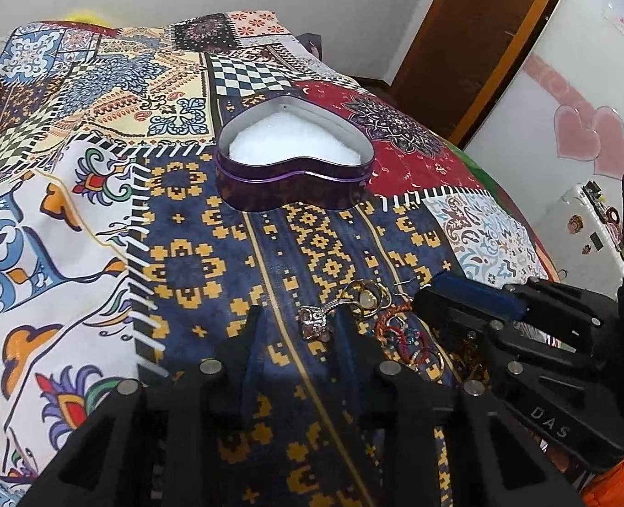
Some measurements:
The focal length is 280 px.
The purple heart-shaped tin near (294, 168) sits one hundred fifty-one millimetres from the camera.
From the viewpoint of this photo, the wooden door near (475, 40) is one thousand eighty-seven millimetres away.
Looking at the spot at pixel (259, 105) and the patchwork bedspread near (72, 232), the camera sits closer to the patchwork bedspread near (72, 232).
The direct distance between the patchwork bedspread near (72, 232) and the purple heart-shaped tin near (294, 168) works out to one hundred twenty-nine millimetres.
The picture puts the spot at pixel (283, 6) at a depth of one thousand twenty-six millimetres.
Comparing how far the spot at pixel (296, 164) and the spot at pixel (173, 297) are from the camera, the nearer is the spot at pixel (173, 297).
